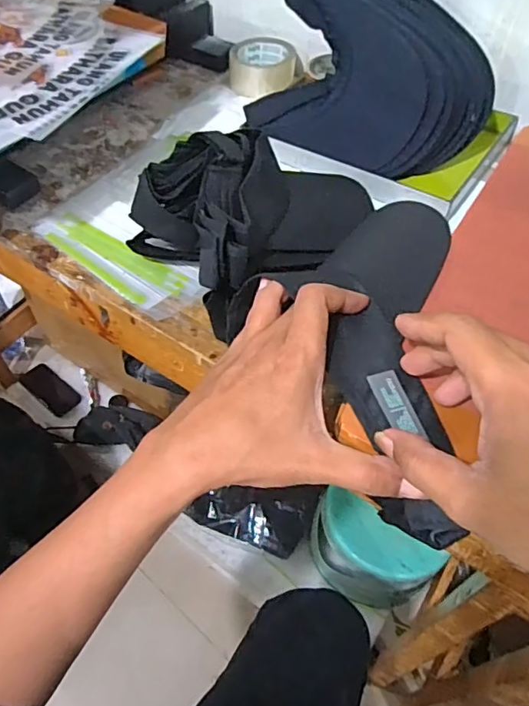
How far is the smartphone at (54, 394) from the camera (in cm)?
138.5
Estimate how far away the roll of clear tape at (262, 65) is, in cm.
83.4
